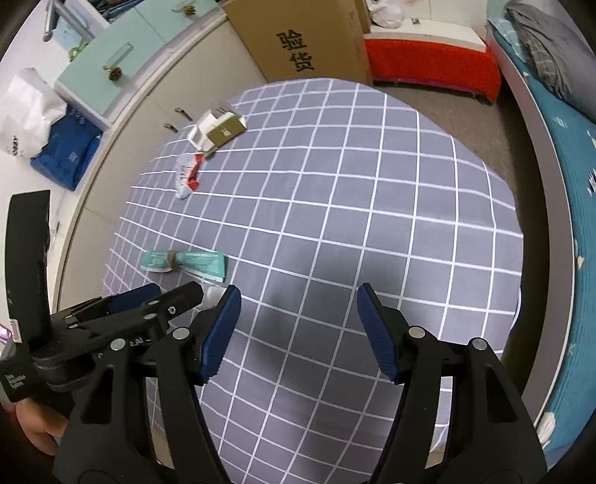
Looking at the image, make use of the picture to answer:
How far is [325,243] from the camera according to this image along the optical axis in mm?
195

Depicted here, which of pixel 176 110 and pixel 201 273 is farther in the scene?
pixel 176 110

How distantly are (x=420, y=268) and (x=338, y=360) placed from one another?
0.316 ft

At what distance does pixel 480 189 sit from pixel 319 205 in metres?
0.154

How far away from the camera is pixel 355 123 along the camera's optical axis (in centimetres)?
23.0

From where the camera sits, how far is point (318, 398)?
0.149 m

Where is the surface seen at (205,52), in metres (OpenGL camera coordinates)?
(-0.353, 0.661, -0.615)

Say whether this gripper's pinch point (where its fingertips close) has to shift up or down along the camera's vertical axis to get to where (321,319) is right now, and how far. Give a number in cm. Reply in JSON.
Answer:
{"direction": "down", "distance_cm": 3.6}

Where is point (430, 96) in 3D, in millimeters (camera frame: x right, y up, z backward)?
(759, 770, -1010)

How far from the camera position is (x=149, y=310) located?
107 mm

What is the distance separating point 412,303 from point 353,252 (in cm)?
6.4

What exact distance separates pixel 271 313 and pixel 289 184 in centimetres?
12.7

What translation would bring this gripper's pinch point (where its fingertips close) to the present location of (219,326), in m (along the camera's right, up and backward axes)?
(-0.033, -0.002, 0.048)

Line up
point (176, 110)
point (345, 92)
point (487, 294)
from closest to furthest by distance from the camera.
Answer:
point (487, 294)
point (345, 92)
point (176, 110)

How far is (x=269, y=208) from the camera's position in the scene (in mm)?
229

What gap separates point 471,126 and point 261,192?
1.246 m

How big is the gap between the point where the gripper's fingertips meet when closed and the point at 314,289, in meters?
0.058

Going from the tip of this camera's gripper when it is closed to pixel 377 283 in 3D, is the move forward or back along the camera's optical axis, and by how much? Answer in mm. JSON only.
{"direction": "forward", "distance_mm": 39}

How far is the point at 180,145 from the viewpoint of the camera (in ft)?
1.146

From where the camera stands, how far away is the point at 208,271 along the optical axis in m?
0.224

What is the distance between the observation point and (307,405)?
148 mm

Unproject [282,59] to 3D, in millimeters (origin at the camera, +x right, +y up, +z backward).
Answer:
(-73, 739, -801)

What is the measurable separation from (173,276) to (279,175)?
0.577 ft

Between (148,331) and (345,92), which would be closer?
(148,331)

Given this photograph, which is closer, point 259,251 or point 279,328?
point 279,328

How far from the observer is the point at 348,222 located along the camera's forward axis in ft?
0.637

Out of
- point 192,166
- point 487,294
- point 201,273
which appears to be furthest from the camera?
point 192,166
